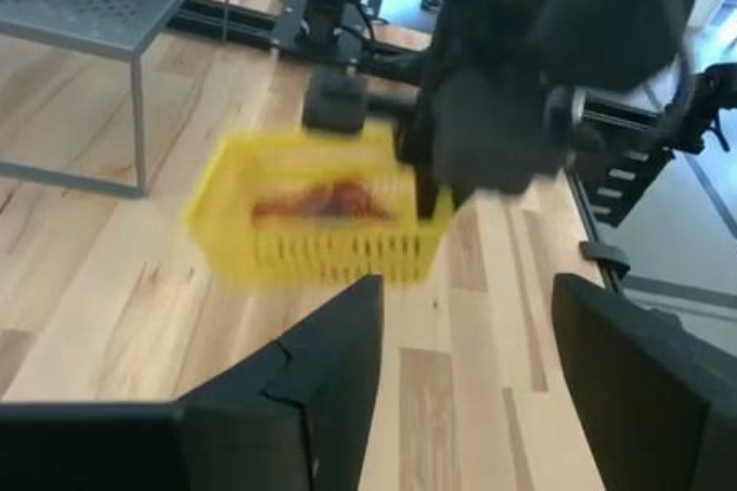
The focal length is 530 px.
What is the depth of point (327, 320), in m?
0.081
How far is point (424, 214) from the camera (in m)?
0.326
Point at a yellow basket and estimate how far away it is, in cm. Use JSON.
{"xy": [264, 249], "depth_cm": 28.9}
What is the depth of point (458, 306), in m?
0.495
